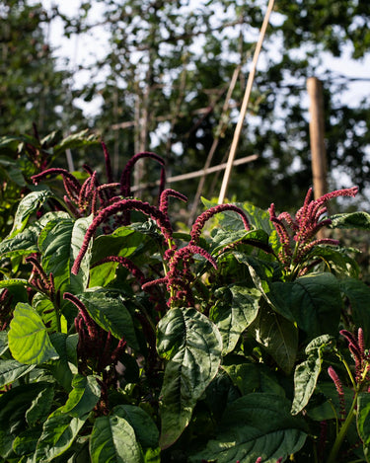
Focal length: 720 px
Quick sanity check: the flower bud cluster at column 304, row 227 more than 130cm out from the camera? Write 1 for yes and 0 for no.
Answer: 0
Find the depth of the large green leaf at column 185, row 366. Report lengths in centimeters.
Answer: 88.9
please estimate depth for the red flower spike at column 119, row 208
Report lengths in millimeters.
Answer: 909
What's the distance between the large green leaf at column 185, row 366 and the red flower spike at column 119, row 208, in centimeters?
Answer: 21.2
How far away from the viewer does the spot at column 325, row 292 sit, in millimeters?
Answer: 955
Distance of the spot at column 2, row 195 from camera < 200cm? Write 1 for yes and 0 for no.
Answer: 1
